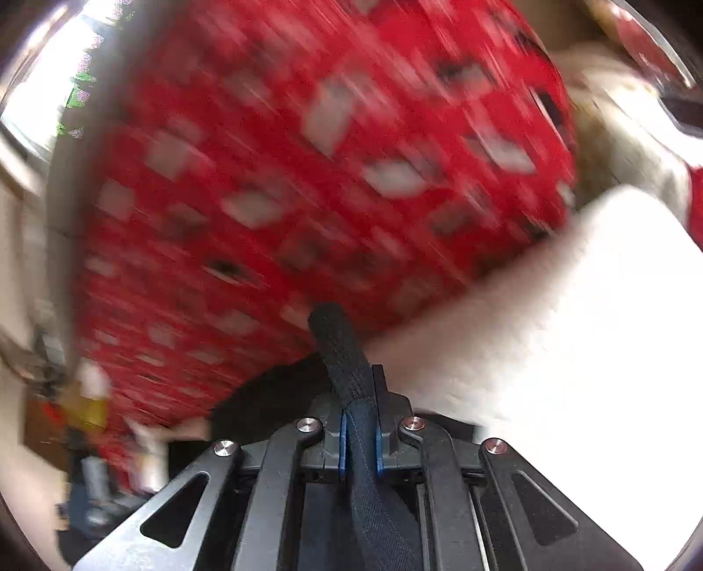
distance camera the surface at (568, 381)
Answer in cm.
About 13.7 cm
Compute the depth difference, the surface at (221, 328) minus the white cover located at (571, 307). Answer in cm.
About 8.9 cm
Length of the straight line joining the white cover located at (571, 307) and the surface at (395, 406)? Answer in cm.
About 16.8 cm
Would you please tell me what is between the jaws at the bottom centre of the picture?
A piece of dark fabric
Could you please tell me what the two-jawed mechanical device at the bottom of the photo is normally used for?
Gripping and picking up objects
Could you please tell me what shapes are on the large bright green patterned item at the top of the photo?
The large patterned item at the top is red rather than green, and it has pale and dark blocky shapes on it.
